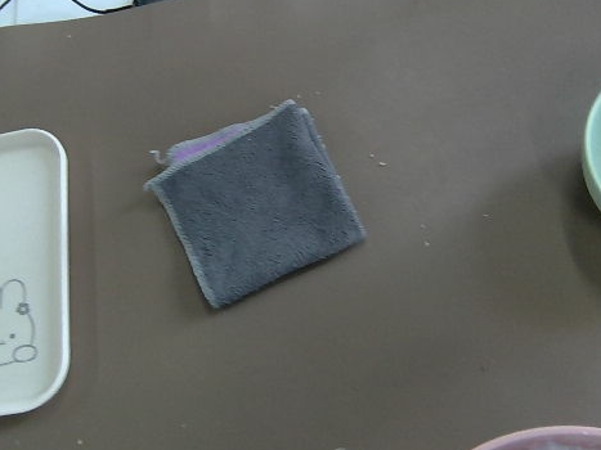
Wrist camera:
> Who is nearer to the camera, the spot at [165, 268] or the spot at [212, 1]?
The spot at [165, 268] is closer.
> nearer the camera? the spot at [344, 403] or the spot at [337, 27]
Should be the spot at [344, 403].
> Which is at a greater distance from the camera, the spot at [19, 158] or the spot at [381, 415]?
That's the spot at [19, 158].
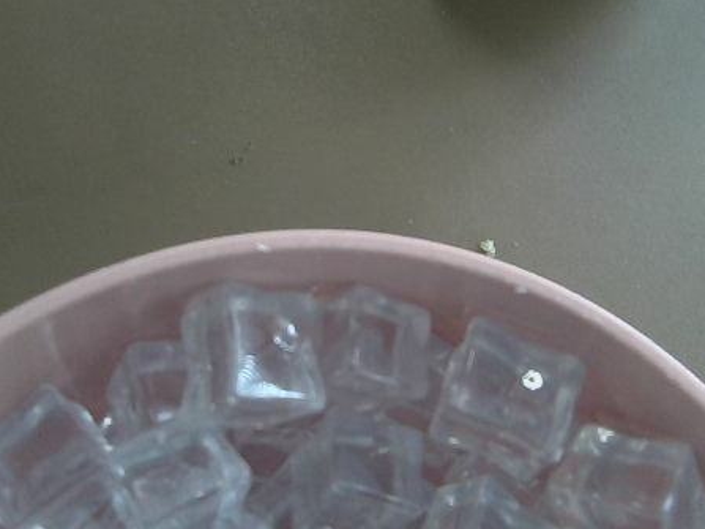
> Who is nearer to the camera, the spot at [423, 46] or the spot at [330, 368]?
The spot at [330, 368] is closer.
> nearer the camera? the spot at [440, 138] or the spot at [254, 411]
Should be the spot at [254, 411].
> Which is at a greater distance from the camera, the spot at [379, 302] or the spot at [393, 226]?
That's the spot at [393, 226].
